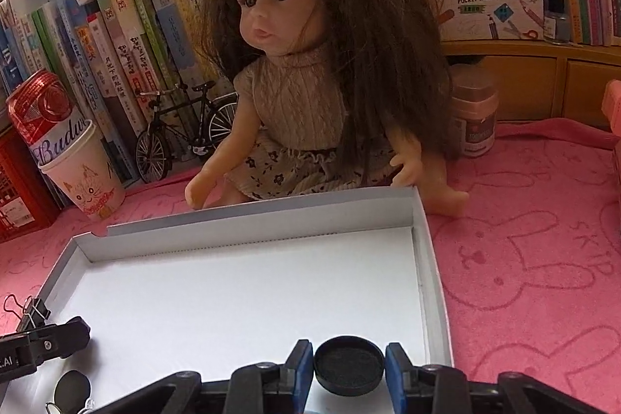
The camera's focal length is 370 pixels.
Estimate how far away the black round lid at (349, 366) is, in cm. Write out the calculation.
Physical size ≈ 2.8 cm
Edges: (349, 335), (349, 397)
Size in the image = 397 - 335 = 62 px
Distance from the camera = focal length · physical size / size in the image = 370 · 2.8 / 62 = 16.7 cm
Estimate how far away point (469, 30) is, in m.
0.271
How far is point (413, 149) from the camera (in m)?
0.234
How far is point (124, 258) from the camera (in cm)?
27.8
